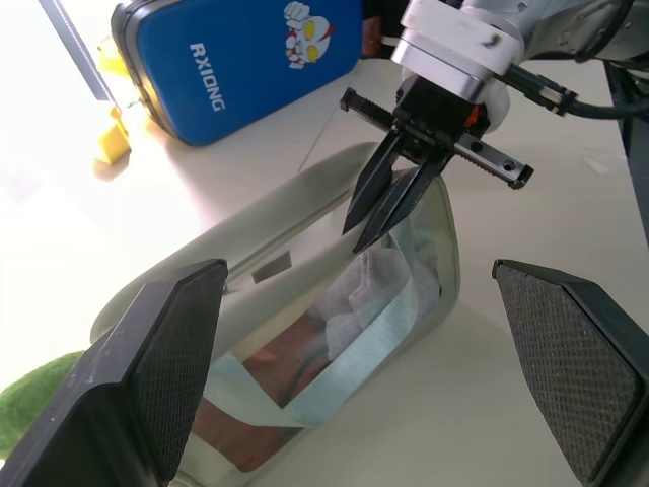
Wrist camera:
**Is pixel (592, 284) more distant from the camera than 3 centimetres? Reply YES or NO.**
YES

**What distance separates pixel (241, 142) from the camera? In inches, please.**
22.8 inches

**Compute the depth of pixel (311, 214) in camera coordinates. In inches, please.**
9.9 inches

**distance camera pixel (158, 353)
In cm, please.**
6.4 centimetres

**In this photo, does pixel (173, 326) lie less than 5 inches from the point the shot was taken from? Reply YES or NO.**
YES

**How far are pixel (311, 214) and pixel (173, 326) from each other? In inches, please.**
7.3 inches

